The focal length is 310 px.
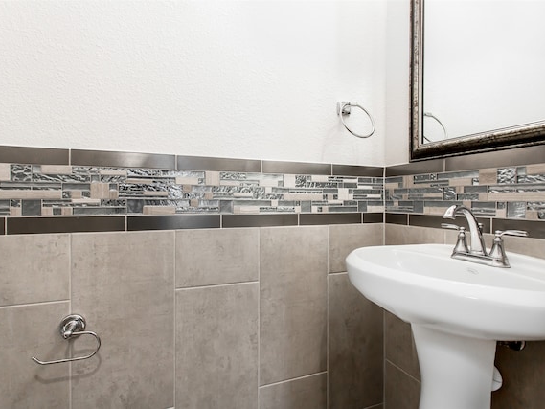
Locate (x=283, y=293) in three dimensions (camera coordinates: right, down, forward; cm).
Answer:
(4, 34, 118)

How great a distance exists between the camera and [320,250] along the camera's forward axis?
1.24 metres

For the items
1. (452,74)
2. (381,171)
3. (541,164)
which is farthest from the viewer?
(381,171)

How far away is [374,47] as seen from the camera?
1.36m

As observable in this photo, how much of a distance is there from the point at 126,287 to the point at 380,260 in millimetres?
822

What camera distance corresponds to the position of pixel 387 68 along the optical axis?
1.37 meters

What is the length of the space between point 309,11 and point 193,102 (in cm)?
61

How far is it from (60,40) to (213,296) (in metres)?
0.92

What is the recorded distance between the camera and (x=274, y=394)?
1156 mm

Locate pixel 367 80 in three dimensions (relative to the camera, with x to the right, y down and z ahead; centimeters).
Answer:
(41, -53, 135)

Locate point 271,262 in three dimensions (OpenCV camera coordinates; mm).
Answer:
(-5, 219, 1163)

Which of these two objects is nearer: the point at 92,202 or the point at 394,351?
the point at 92,202

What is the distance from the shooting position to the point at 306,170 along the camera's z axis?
1.23 meters

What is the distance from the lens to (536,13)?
89 cm

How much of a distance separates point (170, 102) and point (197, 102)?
0.09 meters

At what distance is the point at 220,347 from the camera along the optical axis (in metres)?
1.08

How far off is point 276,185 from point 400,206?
0.54 m

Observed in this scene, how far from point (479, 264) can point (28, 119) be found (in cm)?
134

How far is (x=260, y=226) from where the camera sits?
1.15 meters

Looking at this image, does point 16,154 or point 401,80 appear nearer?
point 16,154

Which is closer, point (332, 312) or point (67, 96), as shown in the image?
point (67, 96)

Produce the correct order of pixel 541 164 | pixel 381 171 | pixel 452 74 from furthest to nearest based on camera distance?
pixel 381 171 > pixel 452 74 > pixel 541 164

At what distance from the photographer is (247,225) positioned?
1.13m
